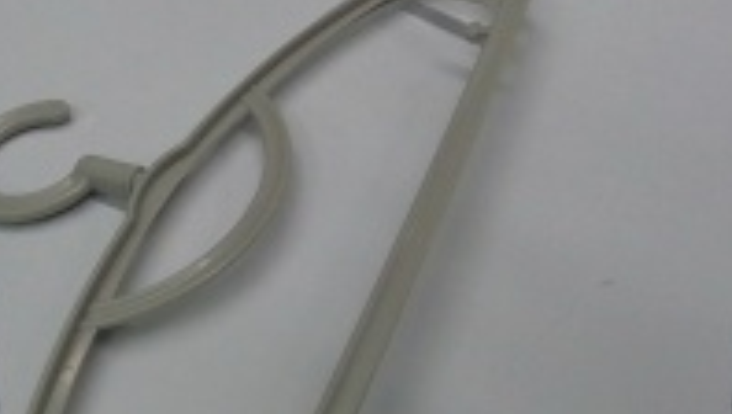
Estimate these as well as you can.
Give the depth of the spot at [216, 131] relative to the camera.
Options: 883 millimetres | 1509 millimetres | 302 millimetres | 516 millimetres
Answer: 302 millimetres
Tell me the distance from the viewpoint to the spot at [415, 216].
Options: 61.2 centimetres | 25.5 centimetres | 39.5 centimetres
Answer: 25.5 centimetres
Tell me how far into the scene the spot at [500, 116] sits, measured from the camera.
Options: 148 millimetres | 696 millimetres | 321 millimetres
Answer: 321 millimetres
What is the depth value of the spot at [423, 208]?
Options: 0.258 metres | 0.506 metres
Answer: 0.258 metres
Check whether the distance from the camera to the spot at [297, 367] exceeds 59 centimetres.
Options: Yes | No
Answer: No
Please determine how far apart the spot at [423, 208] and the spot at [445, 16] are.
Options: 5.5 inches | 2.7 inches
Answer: 5.5 inches
